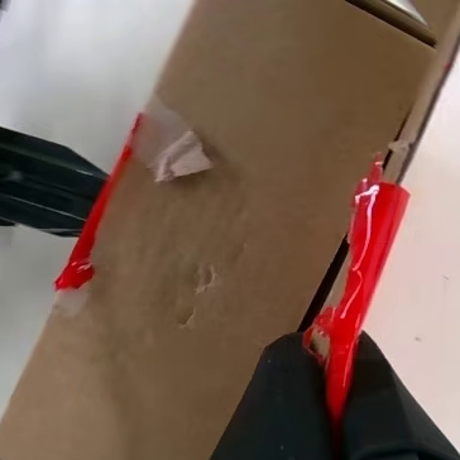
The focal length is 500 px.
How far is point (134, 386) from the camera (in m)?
0.12
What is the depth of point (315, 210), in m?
0.12
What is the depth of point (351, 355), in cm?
7.2
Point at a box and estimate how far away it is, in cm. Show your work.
Location: (296, 89)
Endpoints: (116, 184), (329, 283)
Span in the image = sqrt((329 - 116)^2 + (283 - 184)^2) = 235 px
Real span ≈ 5.5 cm
Depth = focal length * real span / span in the image = 500 * 5.5 / 235 = 11.7 cm
